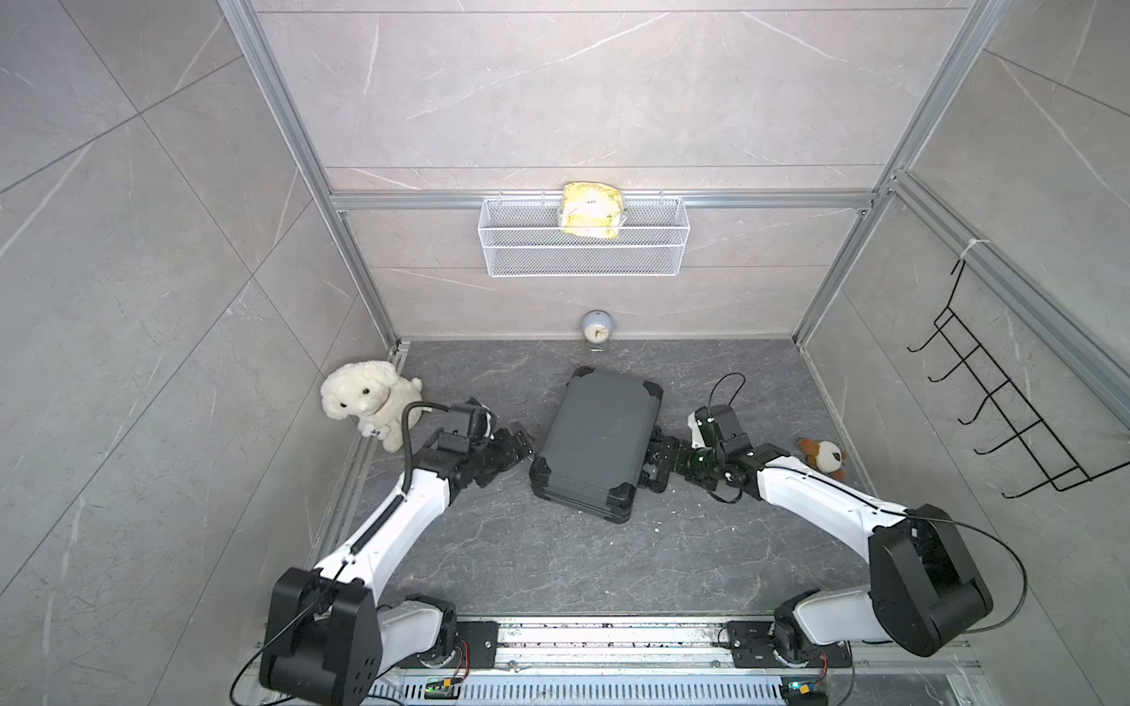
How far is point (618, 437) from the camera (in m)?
0.917
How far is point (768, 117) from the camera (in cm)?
82.7
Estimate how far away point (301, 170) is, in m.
0.866
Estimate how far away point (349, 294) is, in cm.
106.2
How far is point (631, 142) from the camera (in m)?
0.859
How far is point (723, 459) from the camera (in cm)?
68.6
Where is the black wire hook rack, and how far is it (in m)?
(1062, 471), 0.592 m
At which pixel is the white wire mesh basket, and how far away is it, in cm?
(516, 236), 91.8 cm
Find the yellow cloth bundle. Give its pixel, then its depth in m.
(590, 208), 0.871 m
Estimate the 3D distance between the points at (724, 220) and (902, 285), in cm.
39.2
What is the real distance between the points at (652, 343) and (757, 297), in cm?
30.4
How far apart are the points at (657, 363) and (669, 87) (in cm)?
63.7
